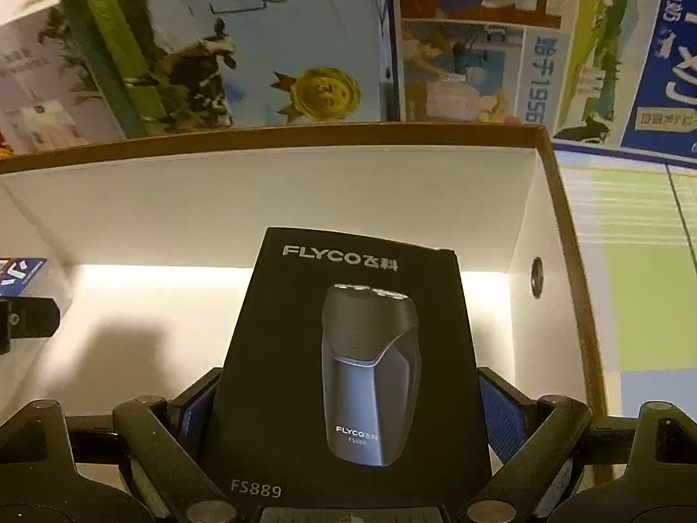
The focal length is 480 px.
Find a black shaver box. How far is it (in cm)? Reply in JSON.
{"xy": [346, 396], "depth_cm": 11.4}
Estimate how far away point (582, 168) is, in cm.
34.1
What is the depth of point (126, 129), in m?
0.33
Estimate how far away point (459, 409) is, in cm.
11.6
